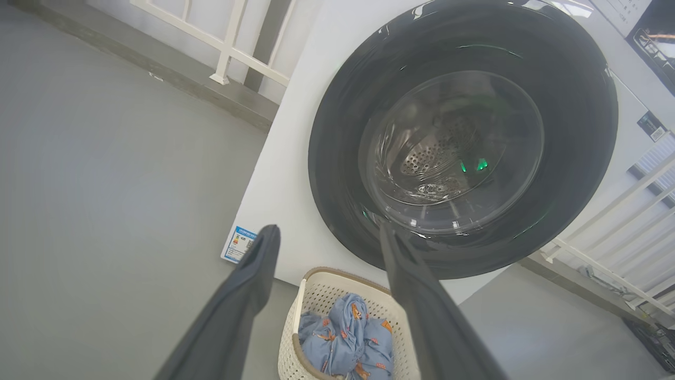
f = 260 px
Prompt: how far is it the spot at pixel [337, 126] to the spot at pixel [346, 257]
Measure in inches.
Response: 11.8

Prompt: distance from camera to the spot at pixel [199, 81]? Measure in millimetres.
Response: 1120

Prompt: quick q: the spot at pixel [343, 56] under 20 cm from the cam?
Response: No.

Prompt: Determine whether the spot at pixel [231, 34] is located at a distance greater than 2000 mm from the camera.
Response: No.

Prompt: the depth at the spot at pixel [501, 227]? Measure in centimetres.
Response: 49.1

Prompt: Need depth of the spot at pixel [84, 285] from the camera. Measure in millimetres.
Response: 429

